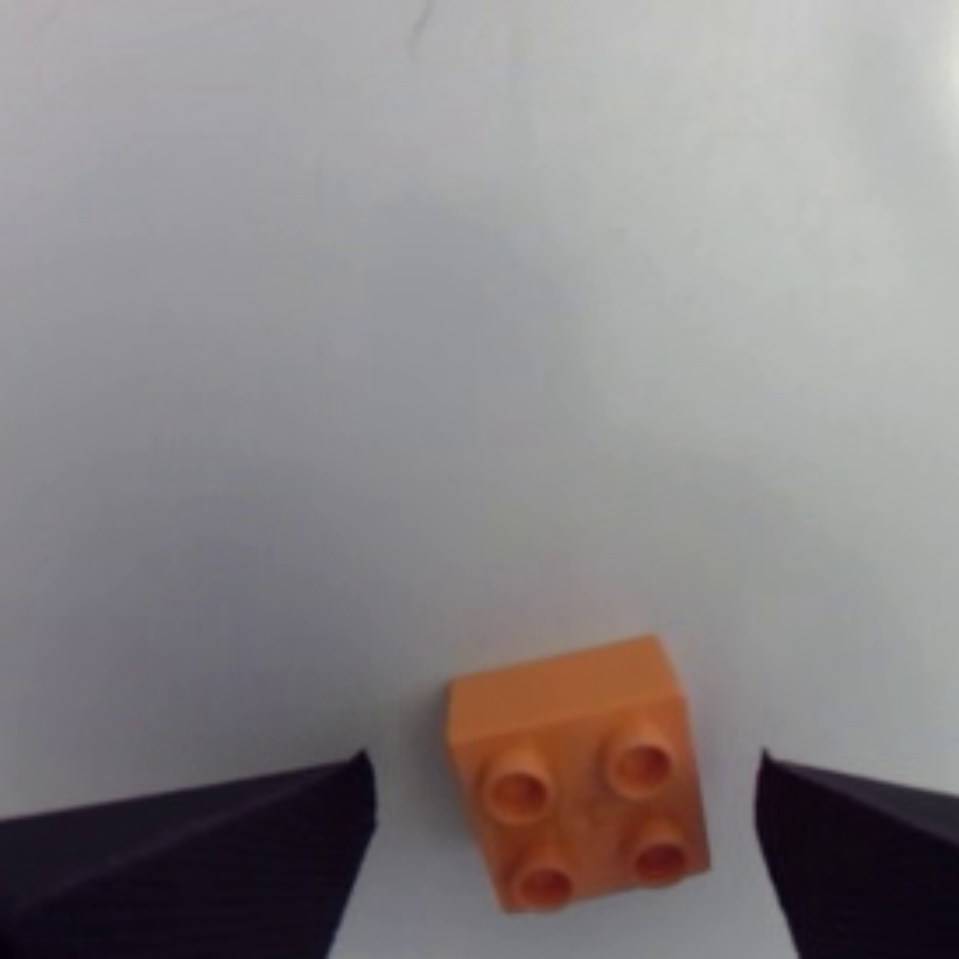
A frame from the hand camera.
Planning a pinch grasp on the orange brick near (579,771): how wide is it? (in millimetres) Looks like 31 mm.
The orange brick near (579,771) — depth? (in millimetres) Approximately 102 mm.
